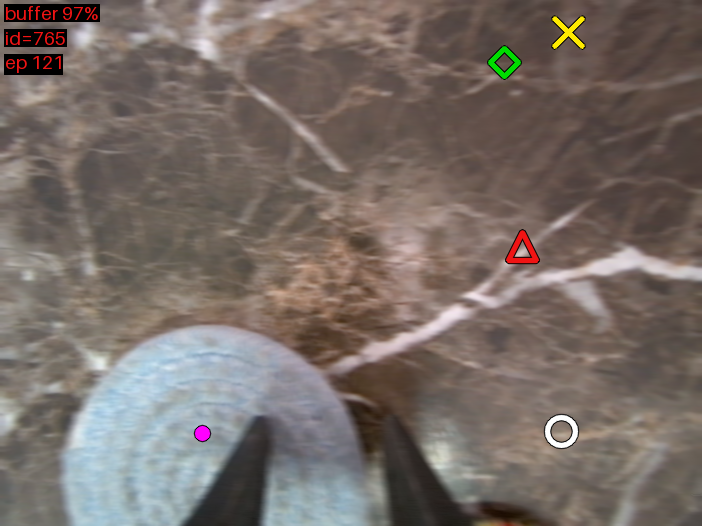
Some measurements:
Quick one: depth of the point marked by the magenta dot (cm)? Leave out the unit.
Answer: 9.4
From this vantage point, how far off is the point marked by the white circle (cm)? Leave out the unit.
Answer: 10.5
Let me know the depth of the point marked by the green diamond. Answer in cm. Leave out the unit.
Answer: 9.8
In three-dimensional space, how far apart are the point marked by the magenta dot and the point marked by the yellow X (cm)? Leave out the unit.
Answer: 16.7
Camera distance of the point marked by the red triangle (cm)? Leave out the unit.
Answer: 10.1
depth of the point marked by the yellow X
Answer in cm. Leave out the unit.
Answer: 9.8
